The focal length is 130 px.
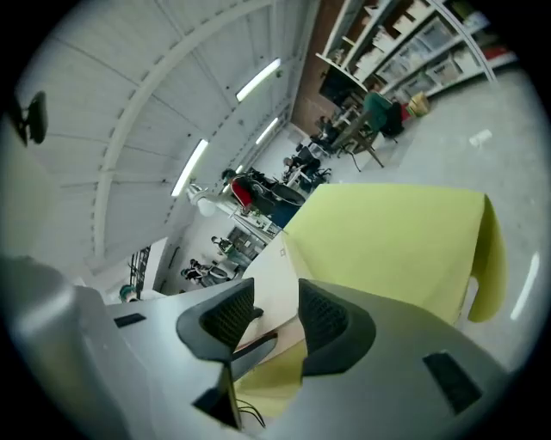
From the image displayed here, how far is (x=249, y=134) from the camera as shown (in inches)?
160.81

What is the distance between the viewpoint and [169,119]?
1352mm

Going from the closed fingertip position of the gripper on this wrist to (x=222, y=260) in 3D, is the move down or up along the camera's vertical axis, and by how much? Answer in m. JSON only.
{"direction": "down", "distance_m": 1.573}

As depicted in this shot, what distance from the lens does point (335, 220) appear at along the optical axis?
0.300 meters

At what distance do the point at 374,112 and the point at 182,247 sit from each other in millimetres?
6448

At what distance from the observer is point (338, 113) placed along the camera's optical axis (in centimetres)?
302.5

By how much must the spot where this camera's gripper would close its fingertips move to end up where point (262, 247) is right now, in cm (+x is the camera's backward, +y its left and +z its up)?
(-419.0, 43.8, -94.6)

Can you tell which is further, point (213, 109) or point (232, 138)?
point (232, 138)

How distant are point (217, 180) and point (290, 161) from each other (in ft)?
9.230

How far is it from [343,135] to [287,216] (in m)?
1.465

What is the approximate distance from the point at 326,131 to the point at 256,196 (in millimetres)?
3268

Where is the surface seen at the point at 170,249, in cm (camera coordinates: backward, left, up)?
(-413.2, 399.9, -123.8)

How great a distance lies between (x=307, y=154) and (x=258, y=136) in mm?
2289

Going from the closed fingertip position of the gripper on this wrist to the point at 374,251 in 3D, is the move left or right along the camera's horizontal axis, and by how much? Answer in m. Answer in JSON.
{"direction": "right", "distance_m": 0.148}

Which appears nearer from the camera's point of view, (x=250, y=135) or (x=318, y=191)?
(x=318, y=191)

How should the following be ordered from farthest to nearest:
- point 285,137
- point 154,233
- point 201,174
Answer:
point 285,137, point 201,174, point 154,233

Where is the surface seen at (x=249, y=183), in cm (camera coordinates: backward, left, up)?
(-154.9, 32.0, 41.7)

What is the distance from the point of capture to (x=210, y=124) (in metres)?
2.231

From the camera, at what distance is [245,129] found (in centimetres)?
364.0

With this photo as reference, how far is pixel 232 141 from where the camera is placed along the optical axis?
3502 mm

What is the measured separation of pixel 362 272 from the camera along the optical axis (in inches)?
5.95

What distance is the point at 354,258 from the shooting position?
181 mm

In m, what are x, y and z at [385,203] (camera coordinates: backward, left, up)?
(-0.187, -0.191, 0.025)

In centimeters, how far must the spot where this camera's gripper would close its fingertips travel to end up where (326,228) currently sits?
24.8

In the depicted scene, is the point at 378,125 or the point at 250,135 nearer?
the point at 378,125

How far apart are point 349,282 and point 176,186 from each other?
2839 mm

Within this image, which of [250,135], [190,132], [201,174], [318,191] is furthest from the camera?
[250,135]
